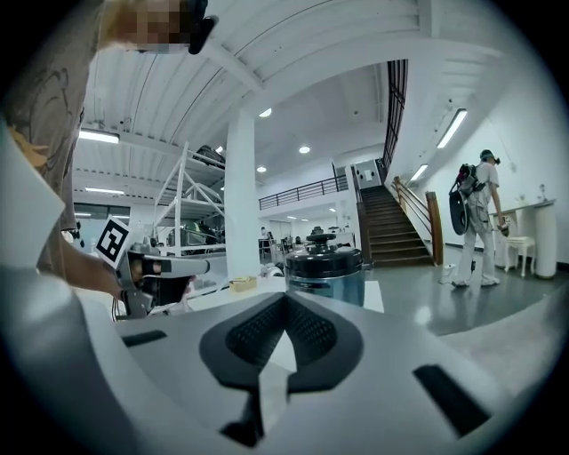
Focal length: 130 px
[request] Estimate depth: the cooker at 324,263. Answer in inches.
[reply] 12.1 in or so.
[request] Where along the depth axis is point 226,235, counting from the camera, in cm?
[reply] Depth: 125.3 cm.
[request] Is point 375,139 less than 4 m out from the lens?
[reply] no
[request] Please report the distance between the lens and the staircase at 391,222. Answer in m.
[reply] Looks like 3.021 m.
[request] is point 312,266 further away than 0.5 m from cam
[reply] no
